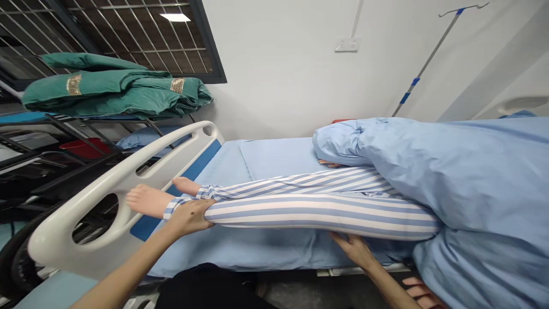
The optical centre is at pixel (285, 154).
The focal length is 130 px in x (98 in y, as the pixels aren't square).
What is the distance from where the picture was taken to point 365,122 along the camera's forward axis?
62.4 centimetres

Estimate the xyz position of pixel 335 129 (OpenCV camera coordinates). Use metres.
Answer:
(0.247, -0.164, 0.656)

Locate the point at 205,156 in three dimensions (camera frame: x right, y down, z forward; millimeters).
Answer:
(-475, 10, 799)

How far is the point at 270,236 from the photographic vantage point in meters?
0.434

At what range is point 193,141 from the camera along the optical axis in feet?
2.306

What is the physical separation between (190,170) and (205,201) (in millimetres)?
420

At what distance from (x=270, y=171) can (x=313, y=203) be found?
436 mm

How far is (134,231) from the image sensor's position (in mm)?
403

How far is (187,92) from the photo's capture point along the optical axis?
0.978 meters

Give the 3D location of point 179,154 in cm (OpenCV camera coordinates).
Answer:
(-47.0, -0.1, 59.6)

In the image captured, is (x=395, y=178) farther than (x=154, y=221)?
No

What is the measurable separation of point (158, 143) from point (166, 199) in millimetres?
295

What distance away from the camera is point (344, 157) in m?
0.637

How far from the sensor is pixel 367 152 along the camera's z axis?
49.3cm

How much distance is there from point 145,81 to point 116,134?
4.031 ft

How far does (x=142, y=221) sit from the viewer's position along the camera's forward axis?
415 millimetres

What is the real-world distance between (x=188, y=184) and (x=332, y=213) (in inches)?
20.08

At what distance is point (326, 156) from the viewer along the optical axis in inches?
28.62

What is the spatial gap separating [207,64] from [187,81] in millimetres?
363
